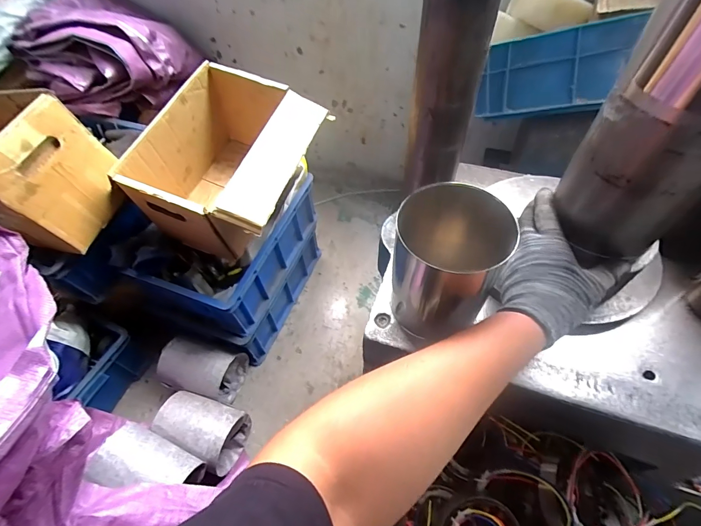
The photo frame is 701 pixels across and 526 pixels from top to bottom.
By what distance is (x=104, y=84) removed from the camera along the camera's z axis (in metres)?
0.840

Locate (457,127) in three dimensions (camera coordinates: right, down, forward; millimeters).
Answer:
(116, -146, 390)

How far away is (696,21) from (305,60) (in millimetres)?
959

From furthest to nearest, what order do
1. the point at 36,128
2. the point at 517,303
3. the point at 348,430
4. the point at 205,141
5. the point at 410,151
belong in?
the point at 205,141 → the point at 36,128 → the point at 410,151 → the point at 517,303 → the point at 348,430

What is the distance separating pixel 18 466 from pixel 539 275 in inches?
23.63

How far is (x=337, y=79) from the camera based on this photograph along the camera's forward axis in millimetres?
1057

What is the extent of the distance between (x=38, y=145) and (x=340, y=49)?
0.745 m

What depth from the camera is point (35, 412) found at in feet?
1.297

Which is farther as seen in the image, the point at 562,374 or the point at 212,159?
the point at 212,159

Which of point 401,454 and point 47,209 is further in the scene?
point 47,209

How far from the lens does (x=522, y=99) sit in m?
0.627

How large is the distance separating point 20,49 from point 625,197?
1289mm

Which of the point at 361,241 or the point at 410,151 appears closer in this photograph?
the point at 410,151

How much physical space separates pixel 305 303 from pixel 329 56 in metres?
0.701

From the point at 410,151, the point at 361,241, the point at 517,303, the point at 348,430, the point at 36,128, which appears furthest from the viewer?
the point at 361,241

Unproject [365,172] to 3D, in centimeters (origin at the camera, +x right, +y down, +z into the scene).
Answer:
(5.7, -33.7, 134.0)

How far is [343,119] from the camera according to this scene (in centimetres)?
113.6

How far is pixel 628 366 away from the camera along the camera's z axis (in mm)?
441

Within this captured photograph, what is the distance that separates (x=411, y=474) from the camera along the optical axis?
0.281m

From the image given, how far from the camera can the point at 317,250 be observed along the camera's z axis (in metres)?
1.101

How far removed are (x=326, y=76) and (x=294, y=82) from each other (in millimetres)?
118

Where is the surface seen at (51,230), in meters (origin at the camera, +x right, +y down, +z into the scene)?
(-0.506, -0.054, 0.610)

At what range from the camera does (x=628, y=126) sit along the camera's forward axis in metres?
0.318
